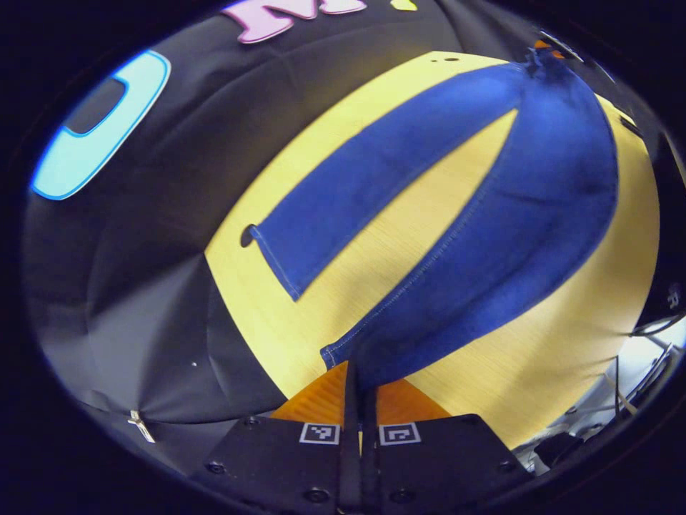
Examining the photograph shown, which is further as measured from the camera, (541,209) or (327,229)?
(327,229)

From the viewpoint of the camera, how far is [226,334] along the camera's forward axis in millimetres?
467

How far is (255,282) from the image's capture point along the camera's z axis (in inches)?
14.47

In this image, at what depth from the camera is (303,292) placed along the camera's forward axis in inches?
12.28

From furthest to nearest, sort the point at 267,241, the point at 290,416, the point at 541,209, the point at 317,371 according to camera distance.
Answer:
the point at 267,241
the point at 317,371
the point at 541,209
the point at 290,416

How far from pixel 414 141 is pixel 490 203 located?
0.537ft

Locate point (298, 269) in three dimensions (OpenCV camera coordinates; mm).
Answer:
(-65, 19, 326)

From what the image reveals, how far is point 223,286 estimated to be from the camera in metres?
0.413

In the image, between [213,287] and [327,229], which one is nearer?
[327,229]

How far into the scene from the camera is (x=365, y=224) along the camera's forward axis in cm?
29.1

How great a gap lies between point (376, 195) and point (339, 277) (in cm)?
13.4

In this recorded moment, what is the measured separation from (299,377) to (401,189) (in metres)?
0.324

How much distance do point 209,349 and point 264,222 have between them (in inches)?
14.28

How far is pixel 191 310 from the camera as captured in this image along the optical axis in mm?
452

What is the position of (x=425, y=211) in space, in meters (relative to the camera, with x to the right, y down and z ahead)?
(0.099, -0.064, 0.259)

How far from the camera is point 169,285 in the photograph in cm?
46.4

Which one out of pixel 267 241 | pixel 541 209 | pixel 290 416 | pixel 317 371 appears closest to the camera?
pixel 290 416

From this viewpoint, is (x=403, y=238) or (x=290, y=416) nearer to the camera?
(x=290, y=416)

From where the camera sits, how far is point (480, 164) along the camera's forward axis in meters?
0.238

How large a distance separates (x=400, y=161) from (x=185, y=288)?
0.568m

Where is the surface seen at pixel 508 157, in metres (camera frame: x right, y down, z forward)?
(0.220, -0.158, 0.222)

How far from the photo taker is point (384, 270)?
0.264 m

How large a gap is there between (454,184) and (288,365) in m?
0.359
